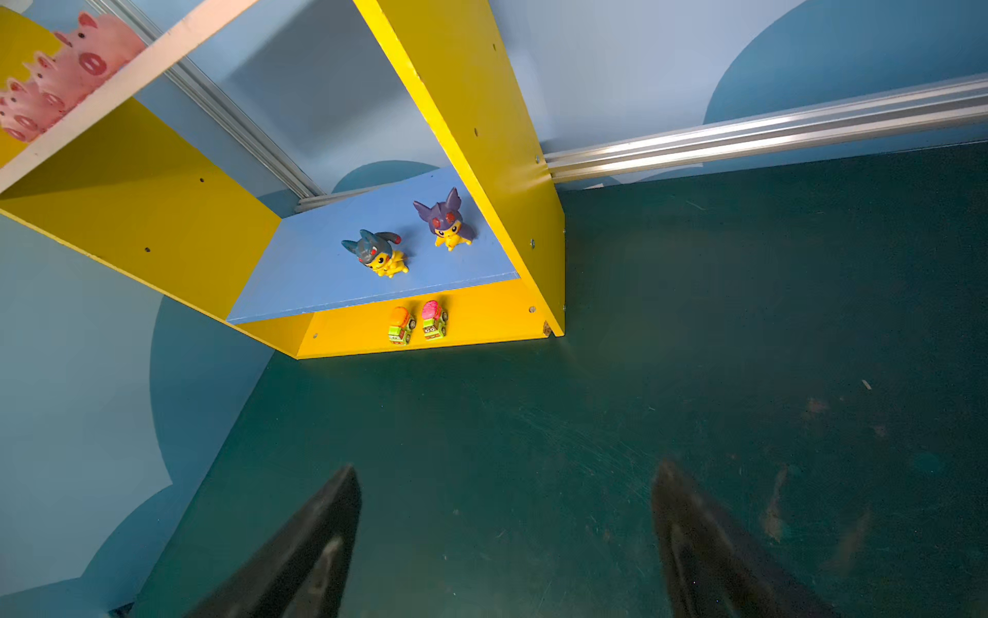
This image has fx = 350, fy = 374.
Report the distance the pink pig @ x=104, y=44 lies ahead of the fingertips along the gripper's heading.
About 0.257 m, forward only.

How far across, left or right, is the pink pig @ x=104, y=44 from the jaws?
It comes to 0.310 m to the left.

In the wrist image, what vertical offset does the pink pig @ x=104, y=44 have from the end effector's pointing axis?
0.127 m up in the tool frame.

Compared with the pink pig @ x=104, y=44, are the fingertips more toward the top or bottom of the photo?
The fingertips are closer to the bottom edge than the pink pig @ x=104, y=44.

